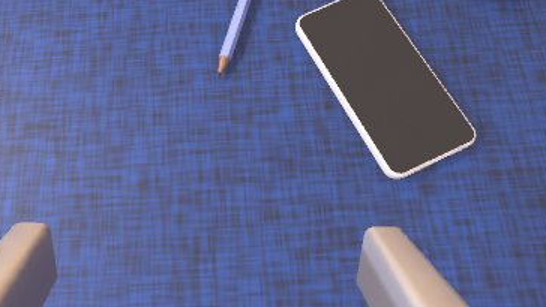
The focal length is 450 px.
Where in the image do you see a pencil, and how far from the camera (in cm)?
(239, 15), 34.8 cm

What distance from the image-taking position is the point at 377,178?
32.2 cm

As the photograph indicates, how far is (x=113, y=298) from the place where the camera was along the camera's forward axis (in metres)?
0.277

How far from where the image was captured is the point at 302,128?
1.084ft

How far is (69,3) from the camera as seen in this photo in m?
0.351

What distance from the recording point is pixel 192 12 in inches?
14.04

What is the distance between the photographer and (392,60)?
0.346 meters

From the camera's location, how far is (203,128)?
0.324m

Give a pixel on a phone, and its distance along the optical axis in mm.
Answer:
(384, 84), 338 mm

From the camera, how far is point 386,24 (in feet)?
1.168
